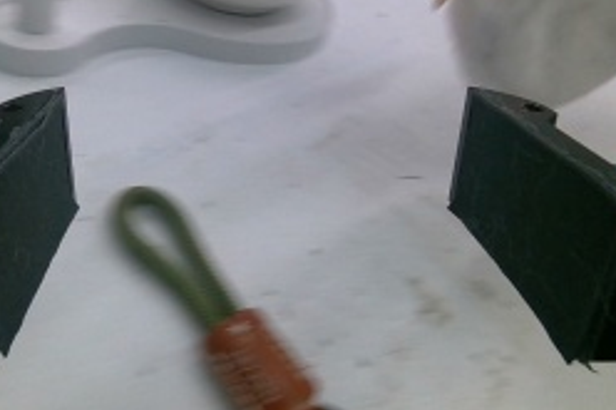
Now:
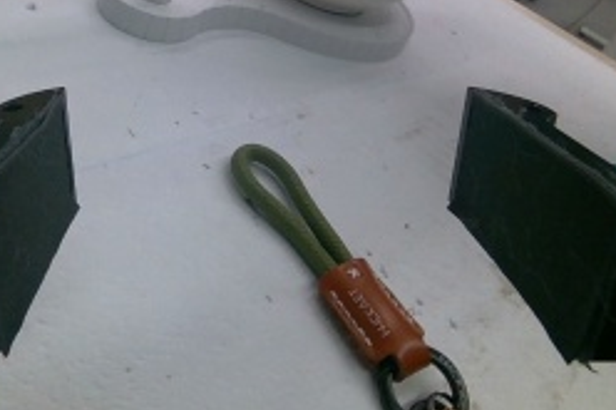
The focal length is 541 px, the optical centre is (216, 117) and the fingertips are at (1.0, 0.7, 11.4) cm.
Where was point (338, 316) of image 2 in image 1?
[220, 382]
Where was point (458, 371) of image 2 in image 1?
out of view
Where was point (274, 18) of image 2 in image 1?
[174, 31]
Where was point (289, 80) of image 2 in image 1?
[192, 99]
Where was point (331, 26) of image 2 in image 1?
[239, 30]
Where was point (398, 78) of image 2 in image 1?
[315, 77]
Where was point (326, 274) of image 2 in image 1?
[212, 332]
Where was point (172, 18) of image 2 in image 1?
[53, 49]
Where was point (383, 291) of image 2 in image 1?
[272, 347]
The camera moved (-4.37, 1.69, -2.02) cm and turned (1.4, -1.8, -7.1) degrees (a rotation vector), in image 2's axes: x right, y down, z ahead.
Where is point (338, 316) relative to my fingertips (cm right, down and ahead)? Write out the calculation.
In image 1: (220, 382)
Lens distortion: small
Corrected for the turn = (220, 382) rotated by (-1.4, 1.8, 7.1) degrees = (203, 398)
Disparity in x = 203 - 338 = -135 px
Pixels from centre = 203 - 216 = -13 px
Depth = (focal length * move right - pixels from centre * move ahead) / disparity = (541 * (-4.37) - (-13) * (-2.02)) / (-135) = (-2364.17 - 26.26) / (-135) = -2390.43 / (-135) = 17.7 cm
Right of the camera = (x - centre x) * depth / focal length = (338 - 216) * 17.7 / 541 = 4.0 cm
Down from the camera = (y - centre y) * depth / focal length = (316 - 117) * 17.7 / 541 = 6.5 cm
Offset = (right, down, depth) - fingertips = (4.0, 6.5, 17.7) - (1.0, 0.7, 11.4) = (3.0, 5.8, 6.3) cm
Between the fingers? no
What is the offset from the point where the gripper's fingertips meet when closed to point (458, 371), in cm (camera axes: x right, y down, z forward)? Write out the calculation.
In image 1: out of view, so can't triangulate
Estimated depth: about 17.1 cm
Right of the camera = (x - centre x) * depth / focal length = (458 - 216) * 17.1 / 541 = 7.6 cm
Down from the camera = (y - centre y) * depth / focal length = (371 - 117) * 17.1 / 541 = 8.0 cm
Offset = (right, down, depth) - fingertips = (7.6, 8.0, 17.1) - (1.0, 0.7, 11.4) = (6.6, 7.3, 5.7) cm
Between the fingers? no
